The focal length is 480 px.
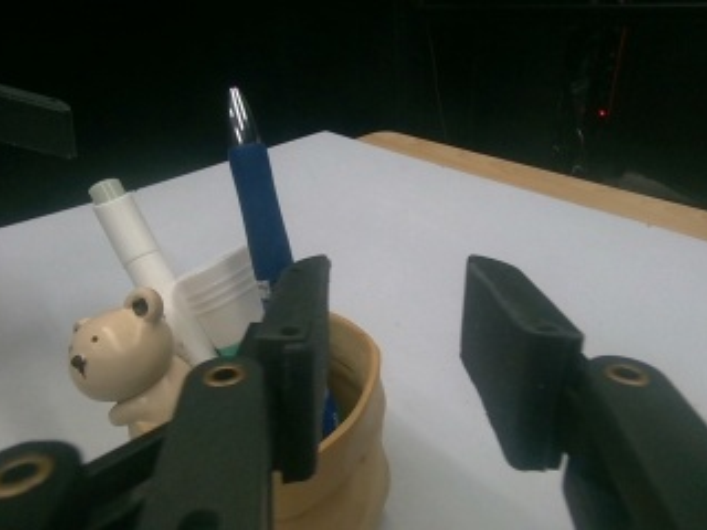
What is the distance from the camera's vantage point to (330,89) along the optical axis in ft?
4.38

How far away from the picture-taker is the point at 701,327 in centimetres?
25.7

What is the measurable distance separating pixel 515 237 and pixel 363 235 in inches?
4.47

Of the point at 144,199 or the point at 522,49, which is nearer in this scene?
the point at 144,199

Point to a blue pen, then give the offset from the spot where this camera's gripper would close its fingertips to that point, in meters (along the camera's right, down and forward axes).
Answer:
(259, 208), offset (-0.034, -0.022, 0.022)

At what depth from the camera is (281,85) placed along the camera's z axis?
122.8 centimetres

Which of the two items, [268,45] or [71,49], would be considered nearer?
[71,49]

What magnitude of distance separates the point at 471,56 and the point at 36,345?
1410 millimetres

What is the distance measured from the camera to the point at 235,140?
0.13 m

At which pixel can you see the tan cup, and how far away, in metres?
(347, 440), 0.123 metres

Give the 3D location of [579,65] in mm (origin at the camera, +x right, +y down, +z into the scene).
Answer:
(894, -791, 1897)

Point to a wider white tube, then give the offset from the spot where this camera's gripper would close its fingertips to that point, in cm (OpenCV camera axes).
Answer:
(222, 299), offset (-4.7, 0.4, 3.1)

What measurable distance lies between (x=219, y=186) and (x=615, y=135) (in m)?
1.95

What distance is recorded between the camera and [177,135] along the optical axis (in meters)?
1.06

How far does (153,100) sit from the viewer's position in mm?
1005

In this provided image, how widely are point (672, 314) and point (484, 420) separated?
13.7 centimetres

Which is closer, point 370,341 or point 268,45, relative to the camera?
point 370,341

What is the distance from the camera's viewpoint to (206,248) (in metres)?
0.37

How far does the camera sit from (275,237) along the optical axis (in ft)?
0.45

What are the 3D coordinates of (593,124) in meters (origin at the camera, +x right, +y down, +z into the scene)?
(0.978, -0.574, 1.962)

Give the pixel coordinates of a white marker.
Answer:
[140, 259]
